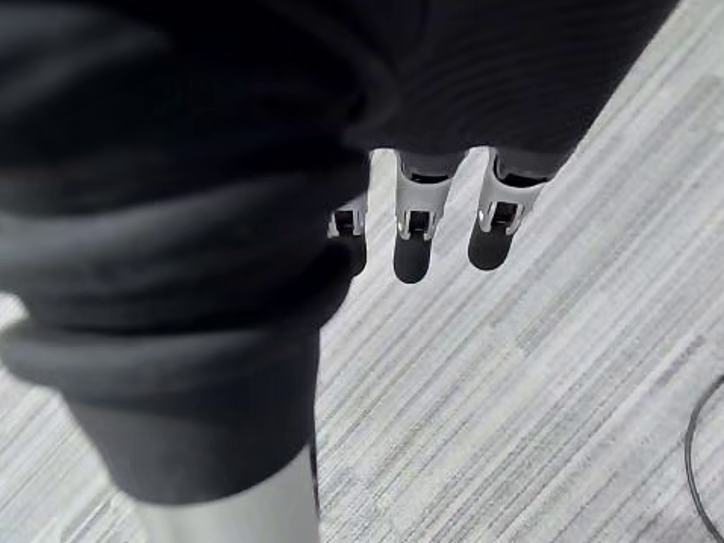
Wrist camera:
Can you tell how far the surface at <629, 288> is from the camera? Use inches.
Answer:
25.2 inches
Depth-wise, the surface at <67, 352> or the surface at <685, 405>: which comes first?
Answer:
the surface at <67, 352>
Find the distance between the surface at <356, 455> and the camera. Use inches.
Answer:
26.3 inches
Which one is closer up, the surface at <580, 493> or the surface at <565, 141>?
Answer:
the surface at <565, 141>
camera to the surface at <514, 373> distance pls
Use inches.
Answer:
25.2 inches
